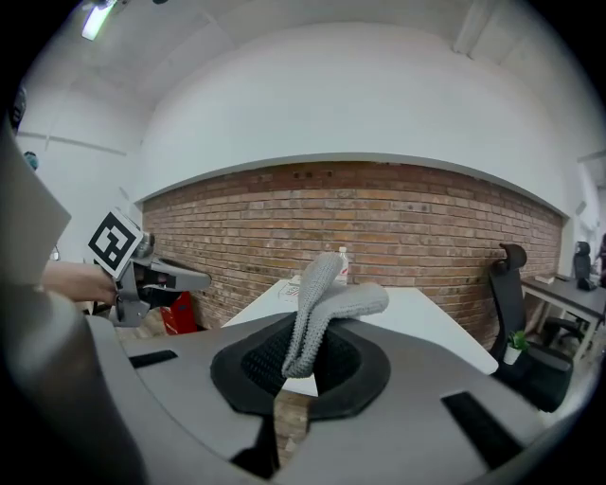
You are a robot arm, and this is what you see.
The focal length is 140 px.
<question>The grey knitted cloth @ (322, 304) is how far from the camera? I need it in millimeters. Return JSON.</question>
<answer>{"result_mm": 88}</answer>
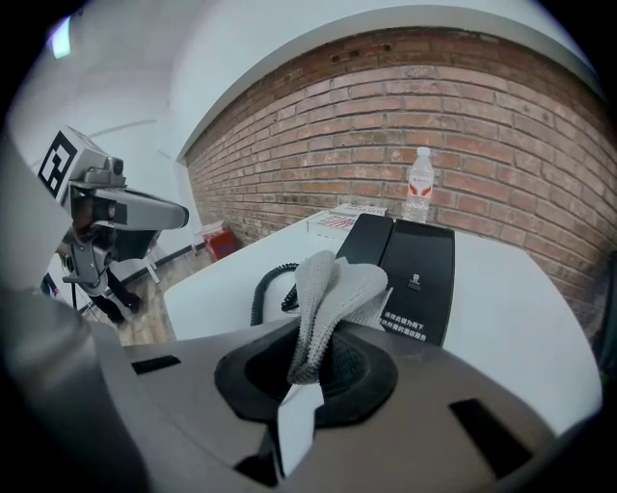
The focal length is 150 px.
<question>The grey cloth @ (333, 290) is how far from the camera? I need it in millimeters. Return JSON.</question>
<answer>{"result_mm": 103}</answer>
